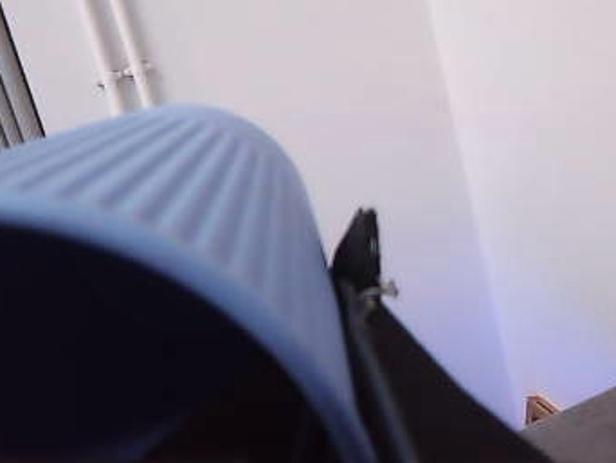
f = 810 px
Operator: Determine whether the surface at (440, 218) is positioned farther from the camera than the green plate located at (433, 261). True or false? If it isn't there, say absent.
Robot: absent
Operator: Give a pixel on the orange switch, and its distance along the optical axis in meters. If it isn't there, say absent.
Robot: absent
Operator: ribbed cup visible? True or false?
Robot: True.
